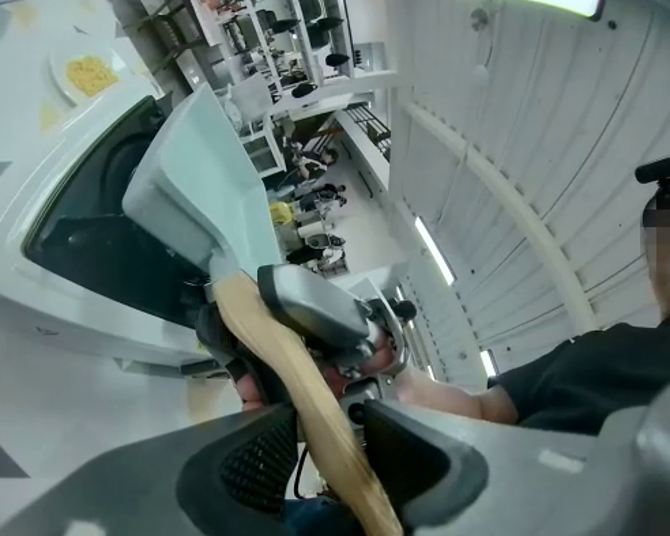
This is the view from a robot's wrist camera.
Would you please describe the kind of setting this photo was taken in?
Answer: A large indoor workspace
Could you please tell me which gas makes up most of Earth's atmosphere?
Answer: Nitrogen
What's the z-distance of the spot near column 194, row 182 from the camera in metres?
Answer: 0.17
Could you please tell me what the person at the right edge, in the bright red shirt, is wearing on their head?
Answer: The shirt is black, not red; the headwear looks dark.
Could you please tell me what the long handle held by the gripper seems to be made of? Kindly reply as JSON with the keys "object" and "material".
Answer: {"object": "long handle", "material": "wood"}
